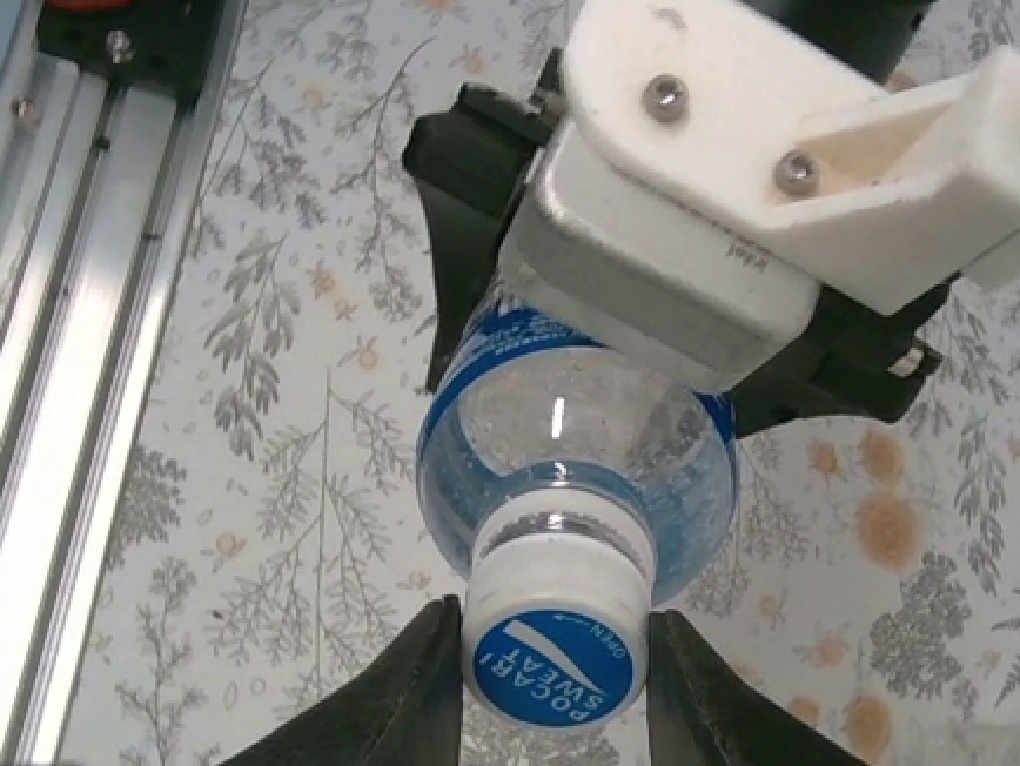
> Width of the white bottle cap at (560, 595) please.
2.7cm
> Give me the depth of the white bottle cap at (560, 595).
13.2cm
